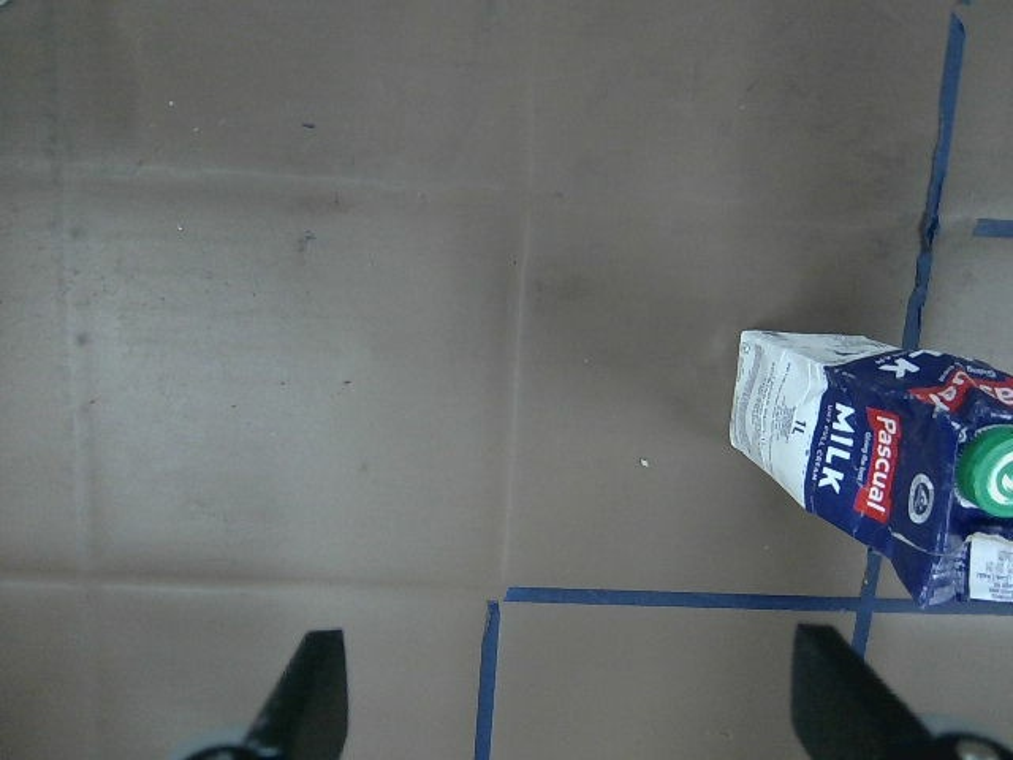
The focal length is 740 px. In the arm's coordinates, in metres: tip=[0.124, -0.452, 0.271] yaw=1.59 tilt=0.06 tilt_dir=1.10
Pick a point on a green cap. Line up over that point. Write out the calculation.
Green cap: pixel (986, 459)
Where the gripper would land: (510, 420)
Error right in the image ≈ 0.154 m
Error up in the image ≈ 0.016 m (measured parallel to the ground, though from here the point appears below the landing spot)
Image right, in the arm's axes = (cos(yaw), sin(yaw)) = (cos(1.59), sin(1.59)) = (-0.019, 1.000)
Image up, in the arm's axes = (-sin(yaw), cos(yaw)) = (-1.000, -0.019)
Move = error right · image right + error up · image up = 0.154 · (-0.019, 1.000) + 0.016 · (-1.000, -0.019) = (-0.019, 0.154) m
Goal = tip + move = (0.124, -0.452) + (-0.019, 0.154) = (0.105, -0.298) m
Length of the move = √((-0.019)² + 0.154²) = 0.155 m
Lined up before moving (within 0.02 m)? 0.155 ≥ 0.02, so no
